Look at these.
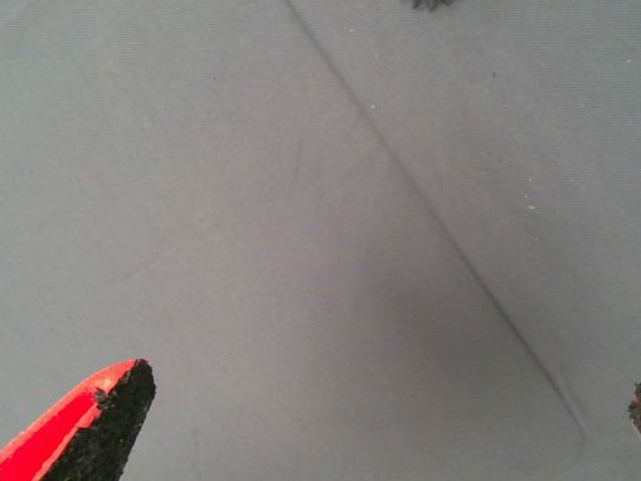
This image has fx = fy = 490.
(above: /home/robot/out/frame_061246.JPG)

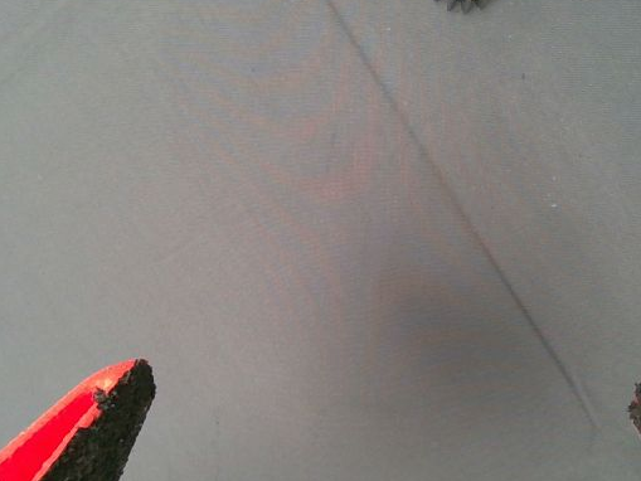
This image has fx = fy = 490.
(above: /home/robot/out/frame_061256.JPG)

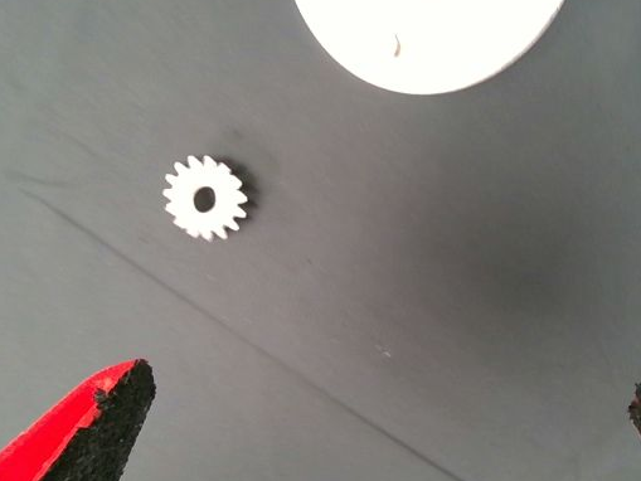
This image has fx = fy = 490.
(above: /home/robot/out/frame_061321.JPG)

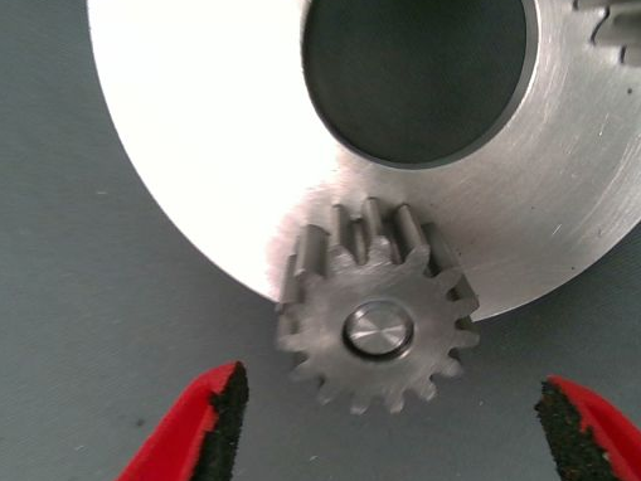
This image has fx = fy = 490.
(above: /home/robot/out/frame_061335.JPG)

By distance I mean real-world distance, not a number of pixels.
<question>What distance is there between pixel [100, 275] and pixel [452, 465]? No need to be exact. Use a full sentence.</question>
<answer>The segment joining pixel [100, 275] and pixel [452, 465] has a length of 123 mm.</answer>
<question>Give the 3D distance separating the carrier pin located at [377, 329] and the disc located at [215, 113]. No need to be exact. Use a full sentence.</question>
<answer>Between the carrier pin located at [377, 329] and the disc located at [215, 113], the distance is 58 mm.</answer>
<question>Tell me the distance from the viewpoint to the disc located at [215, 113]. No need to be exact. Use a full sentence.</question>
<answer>The camera sees the disc located at [215, 113] at a depth of 109 mm.</answer>
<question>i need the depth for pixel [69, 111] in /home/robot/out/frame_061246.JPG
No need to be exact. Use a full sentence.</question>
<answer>The depth of pixel [69, 111] in /home/robot/out/frame_061246.JPG is 285 mm.</answer>
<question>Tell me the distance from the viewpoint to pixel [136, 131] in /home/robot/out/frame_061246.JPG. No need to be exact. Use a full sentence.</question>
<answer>From where the picture was taken, pixel [136, 131] in /home/robot/out/frame_061246.JPG is about 279 mm away.</answer>
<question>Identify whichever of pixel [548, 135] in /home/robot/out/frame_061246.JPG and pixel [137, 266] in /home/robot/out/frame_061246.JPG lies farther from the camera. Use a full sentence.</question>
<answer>Between pixel [548, 135] in /home/robot/out/frame_061246.JPG and pixel [137, 266] in /home/robot/out/frame_061246.JPG, the greater distance from the camera belongs to pixel [137, 266] in /home/robot/out/frame_061246.JPG.</answer>
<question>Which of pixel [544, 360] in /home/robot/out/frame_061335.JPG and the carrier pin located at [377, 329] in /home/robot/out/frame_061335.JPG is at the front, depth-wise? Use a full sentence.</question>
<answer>Out of pixel [544, 360] in /home/robot/out/frame_061335.JPG and the carrier pin located at [377, 329] in /home/robot/out/frame_061335.JPG, closest to the camera is the carrier pin located at [377, 329] in /home/robot/out/frame_061335.JPG.</answer>
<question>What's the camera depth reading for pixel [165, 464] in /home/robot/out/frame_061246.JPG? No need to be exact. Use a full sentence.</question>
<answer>Looking through the camera, pixel [165, 464] in /home/robot/out/frame_061246.JPG is about 310 mm away.</answer>
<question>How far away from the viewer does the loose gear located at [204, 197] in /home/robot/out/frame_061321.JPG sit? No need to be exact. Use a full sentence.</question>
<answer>The image puts the loose gear located at [204, 197] in /home/robot/out/frame_061321.JPG at a depth of 257 mm.</answer>
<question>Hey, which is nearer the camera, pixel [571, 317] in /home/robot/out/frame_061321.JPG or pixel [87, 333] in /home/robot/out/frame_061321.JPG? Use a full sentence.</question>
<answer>The nearer to the camera, of pixel [571, 317] in /home/robot/out/frame_061321.JPG and pixel [87, 333] in /home/robot/out/frame_061321.JPG, is pixel [571, 317] in /home/robot/out/frame_061321.JPG.</answer>
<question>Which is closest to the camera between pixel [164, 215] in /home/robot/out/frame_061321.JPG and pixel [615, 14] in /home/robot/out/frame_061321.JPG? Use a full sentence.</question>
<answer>Between pixel [164, 215] in /home/robot/out/frame_061321.JPG and pixel [615, 14] in /home/robot/out/frame_061321.JPG, the one that comes first in depth is pixel [615, 14] in /home/robot/out/frame_061321.JPG.</answer>
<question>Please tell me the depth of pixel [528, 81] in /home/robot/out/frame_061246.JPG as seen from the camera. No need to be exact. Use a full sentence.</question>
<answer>Measured from the camera, pixel [528, 81] in /home/robot/out/frame_061246.JPG is 240 mm away.</answer>
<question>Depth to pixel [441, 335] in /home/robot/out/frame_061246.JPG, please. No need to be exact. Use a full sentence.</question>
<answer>Measured from the camera, pixel [441, 335] in /home/robot/out/frame_061246.JPG is 265 mm away.</answer>
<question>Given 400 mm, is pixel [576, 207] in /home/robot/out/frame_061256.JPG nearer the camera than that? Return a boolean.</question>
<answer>true</answer>
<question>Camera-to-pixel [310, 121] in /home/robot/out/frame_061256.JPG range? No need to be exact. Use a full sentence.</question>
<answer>From the look of it, pixel [310, 121] in /home/robot/out/frame_061256.JPG is 275 mm from the camera.</answer>
